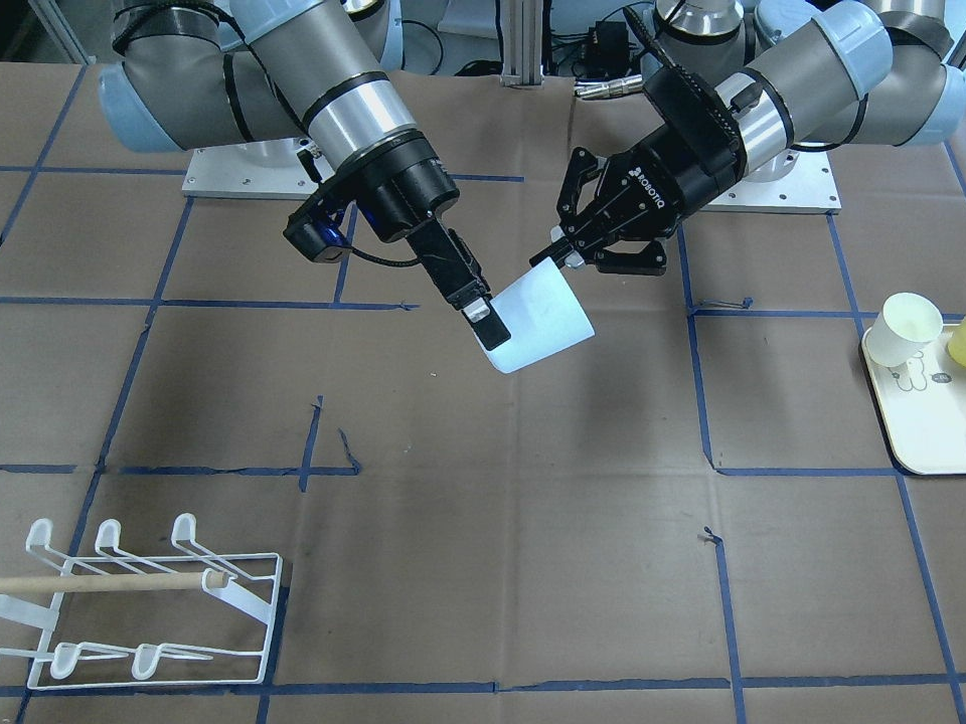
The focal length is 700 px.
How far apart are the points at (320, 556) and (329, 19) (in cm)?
55.7
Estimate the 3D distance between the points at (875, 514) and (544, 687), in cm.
44.2
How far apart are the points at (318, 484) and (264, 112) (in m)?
0.429
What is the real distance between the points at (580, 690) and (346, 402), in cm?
44.6
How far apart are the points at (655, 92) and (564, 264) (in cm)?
15.0
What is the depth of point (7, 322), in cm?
92.7
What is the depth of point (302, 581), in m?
0.775
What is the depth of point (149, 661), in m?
0.588
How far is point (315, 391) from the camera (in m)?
0.899
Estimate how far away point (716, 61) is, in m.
0.933
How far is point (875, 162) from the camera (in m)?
1.157
